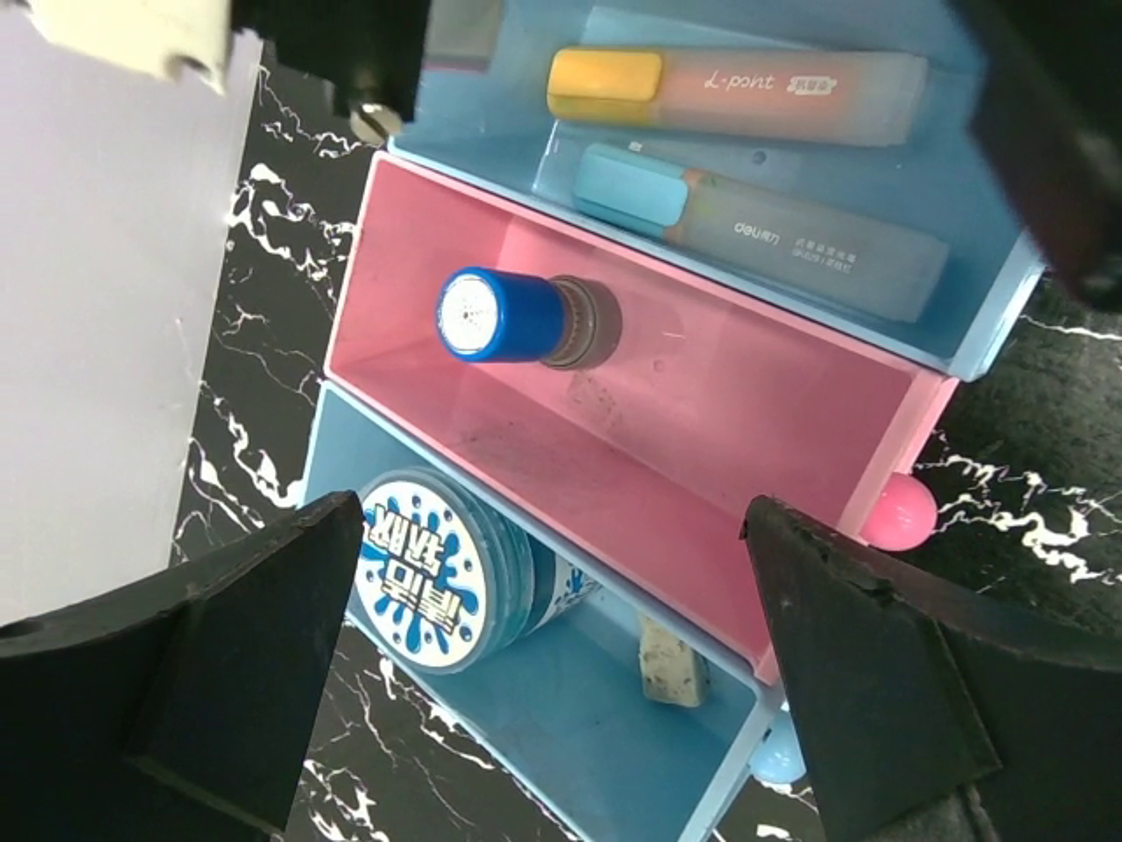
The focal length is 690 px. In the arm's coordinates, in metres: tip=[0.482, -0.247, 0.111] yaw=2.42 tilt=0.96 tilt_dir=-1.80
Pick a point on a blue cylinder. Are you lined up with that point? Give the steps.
Blue cylinder: at (497, 316)
Going straight down, the gripper lands at: (718, 472)
Error right in the picture ≈ -0.042 m
Error up in the picture ≈ 0.047 m
Picture right, in the arm's axes = (cos(yaw), sin(yaw)) = (cos(2.42), sin(2.42)) = (-0.751, 0.661)
Picture up, in the arm's axes = (-sin(yaw), cos(yaw)) = (-0.661, -0.751)
Move = error right × picture right + error up × picture up = -0.042 × (-0.751, 0.661) + 0.047 × (-0.661, -0.751) = (0.000, -0.063) m
Target = tip + move = (0.482, -0.247) + (0.000, -0.063) = (0.482, -0.310) m
Length of the move = √(0.000² + (-0.063)²) = 0.063 m
Lined up (within 0.02 m)? 0.063 ≥ 0.02, so no
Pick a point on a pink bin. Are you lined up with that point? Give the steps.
Pink bin: at (726, 402)
Going straight down, the gripper lands at: (718, 472)
Error right in the picture ≈ 0.002 m
Error up in the picture ≈ 0.023 m
Picture right, in the arm's axes = (cos(yaw), sin(yaw)) = (cos(2.42), sin(2.42)) = (-0.751, 0.661)
Picture up, in the arm's axes = (-sin(yaw), cos(yaw)) = (-0.661, -0.751)
Move = error right × picture right + error up × picture up = 0.002 × (-0.751, 0.661) + 0.023 × (-0.661, -0.751) = (-0.017, -0.016) m
Target = tip + move = (0.482, -0.247) + (-0.017, -0.016) = (0.465, -0.263) m
Length of the move = √((-0.017)² + (-0.016)²) = 0.023 m
Lined up (within 0.02 m)? 0.023 ≥ 0.02, so no
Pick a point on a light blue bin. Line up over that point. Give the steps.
Light blue bin: at (484, 130)
Going straight down, the gripper lands at: (718, 472)
Error right in the picture ≈ -0.069 m
Error up in the picture ≈ 0.114 m
Picture right, in the arm's axes = (cos(yaw), sin(yaw)) = (cos(2.42), sin(2.42)) = (-0.751, 0.661)
Picture up, in the arm's axes = (-sin(yaw), cos(yaw)) = (-0.661, -0.751)
Move = error right × picture right + error up × picture up = -0.069 × (-0.751, 0.661) + 0.114 × (-0.661, -0.751) = (-0.024, -0.131) m
Target = tip + move = (0.482, -0.247) + (-0.024, -0.131) = (0.458, -0.378) m
Length of the move = √((-0.024)² + (-0.131)²) = 0.133 m
Lined up already (within 0.02 m)? 0.133 ≥ 0.02, so no
